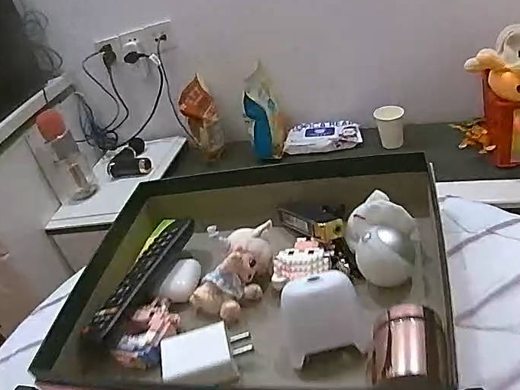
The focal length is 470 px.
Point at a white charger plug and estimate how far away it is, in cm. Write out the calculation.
Position in the image: (197, 356)
Edges: (161, 360), (253, 347)
Size in pixels = sqrt((253 - 161)**2 + (360 - 347)**2) = 93 px
True size ~ 6.6 cm
Distance = focal length * true size / size in pixels = 470 * 6.6 / 93 = 33.4 cm
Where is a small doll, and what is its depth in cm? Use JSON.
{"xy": [228, 282], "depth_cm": 36.2}
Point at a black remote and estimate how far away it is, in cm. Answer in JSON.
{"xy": [141, 282], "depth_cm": 38.1}
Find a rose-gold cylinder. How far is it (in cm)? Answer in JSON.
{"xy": [408, 344], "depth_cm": 25.7}
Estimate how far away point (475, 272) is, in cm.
33.5
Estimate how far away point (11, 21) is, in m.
1.09
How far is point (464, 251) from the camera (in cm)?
35.6
